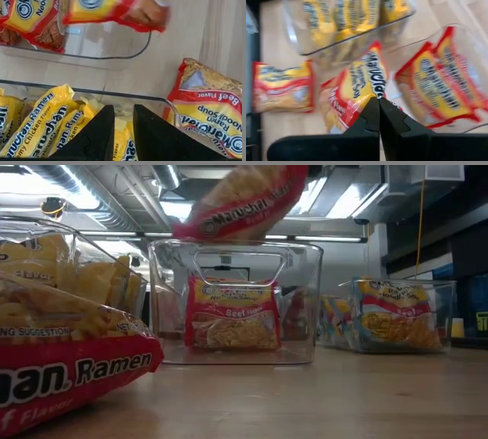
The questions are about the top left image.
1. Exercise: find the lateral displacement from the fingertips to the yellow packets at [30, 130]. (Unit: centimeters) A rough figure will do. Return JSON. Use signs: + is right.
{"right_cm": -9}
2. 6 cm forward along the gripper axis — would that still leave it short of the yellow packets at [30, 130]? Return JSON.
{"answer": true}
